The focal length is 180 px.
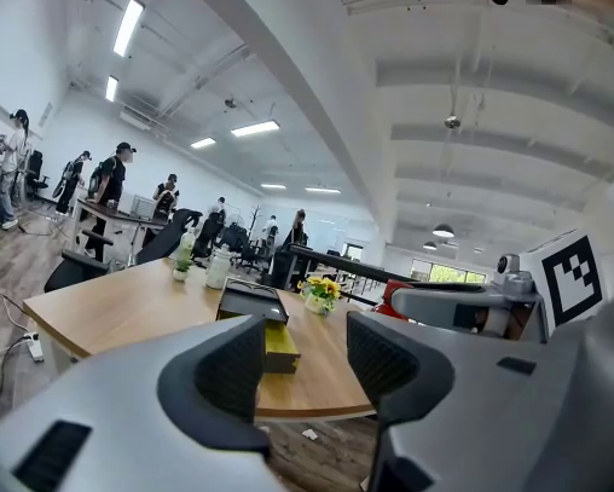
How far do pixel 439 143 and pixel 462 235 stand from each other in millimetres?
3649

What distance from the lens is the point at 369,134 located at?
7.153ft

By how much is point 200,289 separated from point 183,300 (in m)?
0.140

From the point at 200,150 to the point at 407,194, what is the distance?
6499 millimetres

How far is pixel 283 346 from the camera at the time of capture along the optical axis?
433mm

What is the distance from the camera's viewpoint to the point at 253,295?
2.020ft

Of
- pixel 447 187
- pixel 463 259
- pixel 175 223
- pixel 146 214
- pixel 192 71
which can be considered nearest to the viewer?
pixel 175 223

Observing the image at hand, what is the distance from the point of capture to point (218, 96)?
2815 mm

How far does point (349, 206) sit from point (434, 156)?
272.3 centimetres

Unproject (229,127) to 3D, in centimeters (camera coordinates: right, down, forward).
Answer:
(-206.0, -306.4, 396.2)

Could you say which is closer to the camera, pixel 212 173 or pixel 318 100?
pixel 318 100

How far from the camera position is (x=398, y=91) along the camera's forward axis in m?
2.021

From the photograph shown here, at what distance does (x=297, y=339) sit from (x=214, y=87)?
430.7 cm

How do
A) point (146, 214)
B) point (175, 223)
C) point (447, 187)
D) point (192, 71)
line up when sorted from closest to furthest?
1. point (175, 223)
2. point (146, 214)
3. point (192, 71)
4. point (447, 187)

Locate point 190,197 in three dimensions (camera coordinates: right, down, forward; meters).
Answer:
(-3.505, -1.390, 4.789)

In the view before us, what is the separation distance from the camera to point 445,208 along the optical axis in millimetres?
4894

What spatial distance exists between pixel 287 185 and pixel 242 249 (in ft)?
9.661

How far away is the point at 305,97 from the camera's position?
3.703ft

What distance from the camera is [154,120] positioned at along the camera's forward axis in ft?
10.553

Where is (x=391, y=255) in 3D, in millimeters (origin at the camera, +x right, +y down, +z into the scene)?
(2688, 344, 5562)

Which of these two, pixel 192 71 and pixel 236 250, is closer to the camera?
pixel 192 71

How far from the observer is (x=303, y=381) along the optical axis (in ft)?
1.176

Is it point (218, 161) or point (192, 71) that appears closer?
point (192, 71)
